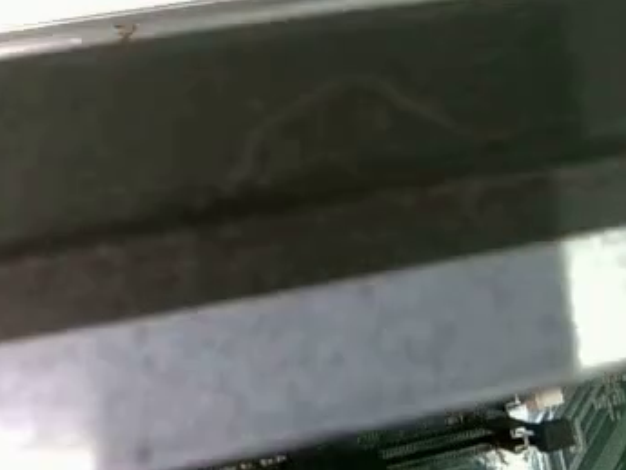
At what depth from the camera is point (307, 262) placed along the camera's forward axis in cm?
3.1

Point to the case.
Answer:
[300, 164]

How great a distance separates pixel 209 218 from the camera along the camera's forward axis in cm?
3.1

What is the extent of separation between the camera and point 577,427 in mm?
190

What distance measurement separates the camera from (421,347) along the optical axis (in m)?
0.032

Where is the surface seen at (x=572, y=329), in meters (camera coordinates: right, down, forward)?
(0.012, 0.004, 0.033)

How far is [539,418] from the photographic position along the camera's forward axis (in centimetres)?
17.4

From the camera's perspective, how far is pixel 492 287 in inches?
1.29

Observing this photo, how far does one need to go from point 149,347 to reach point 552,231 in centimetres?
1.9

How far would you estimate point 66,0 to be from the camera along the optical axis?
0.664 ft

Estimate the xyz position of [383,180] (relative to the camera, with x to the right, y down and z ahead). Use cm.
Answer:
(0.3, -0.2, 3.2)

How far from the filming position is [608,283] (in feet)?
0.109

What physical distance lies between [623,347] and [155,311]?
21mm

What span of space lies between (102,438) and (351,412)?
1.1cm
